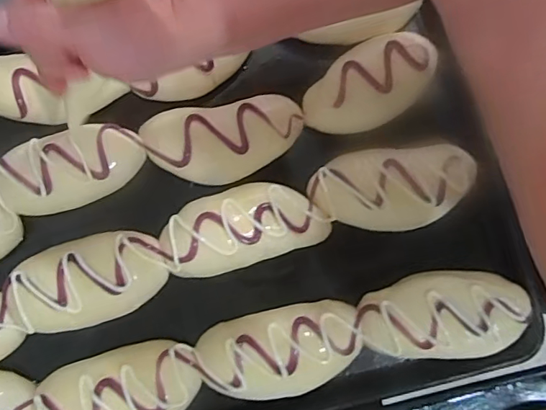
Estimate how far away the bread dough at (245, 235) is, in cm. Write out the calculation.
Opposite edges: (164, 253), (313, 205)
Physical size ≈ 14.0 cm
Size in the image = √((313 - 164)² + (253 - 205)²) = 157 px
Focal length ≈ 500 px
Distance from the camera = focal length × physical size / size in the image = 500 × 14.0 / 157 = 44.6 cm
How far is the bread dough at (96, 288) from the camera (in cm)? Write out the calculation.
Opposite edges: (7, 310), (166, 257)
Physical size ≈ 14.5 cm
Size in the image = √((166 - 7)² + (310 - 257)²) = 168 px
Distance from the camera = focal length × physical size / size in the image = 500 × 14.5 / 168 = 43.2 cm
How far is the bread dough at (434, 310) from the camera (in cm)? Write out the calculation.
Opposite edges: (358, 316), (532, 316)
Physical size ≈ 15.0 cm
Size in the image = 532 - 358 = 174 px
Distance from the camera = focal length × physical size / size in the image = 500 × 15.0 / 174 = 43.1 cm
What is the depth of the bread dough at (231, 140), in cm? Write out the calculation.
Opposite edges: (144, 148), (304, 124)
Physical size ≈ 14.9 cm
Size in the image = √((304 - 144)² + (148 - 124)²) = 162 px
Distance from the camera = focal length × physical size / size in the image = 500 × 14.9 / 162 = 46.0 cm
